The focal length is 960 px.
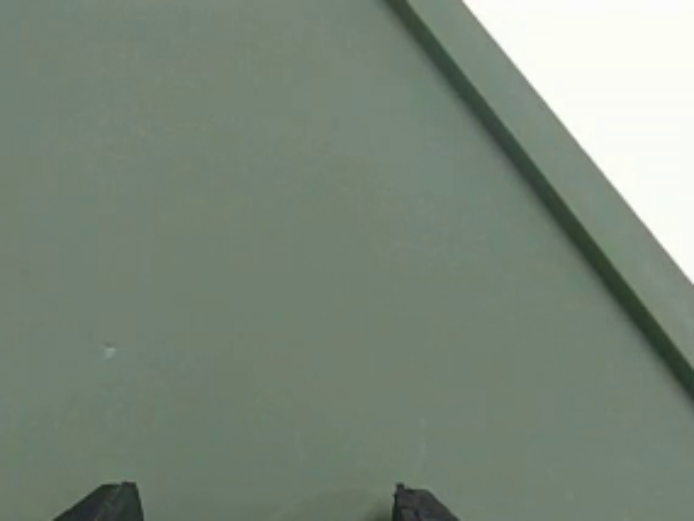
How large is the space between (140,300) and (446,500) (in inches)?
2.42

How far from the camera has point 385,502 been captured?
0.489 ft

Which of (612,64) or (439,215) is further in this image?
(612,64)

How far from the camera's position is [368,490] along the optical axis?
0.150m

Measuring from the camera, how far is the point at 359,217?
17.1cm

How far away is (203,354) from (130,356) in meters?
0.012

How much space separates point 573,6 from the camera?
47.4 centimetres

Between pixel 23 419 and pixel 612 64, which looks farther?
pixel 612 64

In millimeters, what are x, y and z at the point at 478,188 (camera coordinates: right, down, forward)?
(23, -12, 174)

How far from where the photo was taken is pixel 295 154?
0.176 m

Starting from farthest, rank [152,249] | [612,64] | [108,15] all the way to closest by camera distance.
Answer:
1. [612,64]
2. [108,15]
3. [152,249]

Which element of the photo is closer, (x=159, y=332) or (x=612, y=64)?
(x=159, y=332)

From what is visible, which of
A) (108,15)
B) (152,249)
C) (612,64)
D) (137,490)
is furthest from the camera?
(612,64)

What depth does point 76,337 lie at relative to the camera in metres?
0.159

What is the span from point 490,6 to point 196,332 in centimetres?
35.1

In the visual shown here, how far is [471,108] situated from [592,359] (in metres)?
0.052

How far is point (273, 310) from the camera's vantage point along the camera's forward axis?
6.40 inches

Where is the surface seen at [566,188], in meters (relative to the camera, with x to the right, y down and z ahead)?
(0.038, -0.012, 0.172)

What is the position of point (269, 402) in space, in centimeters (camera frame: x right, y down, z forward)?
(-1.3, 2.3, 15.5)

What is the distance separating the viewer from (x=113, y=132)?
0.577ft

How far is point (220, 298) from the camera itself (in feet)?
0.535

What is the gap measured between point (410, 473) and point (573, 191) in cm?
5.8

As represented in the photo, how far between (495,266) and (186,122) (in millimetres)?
62
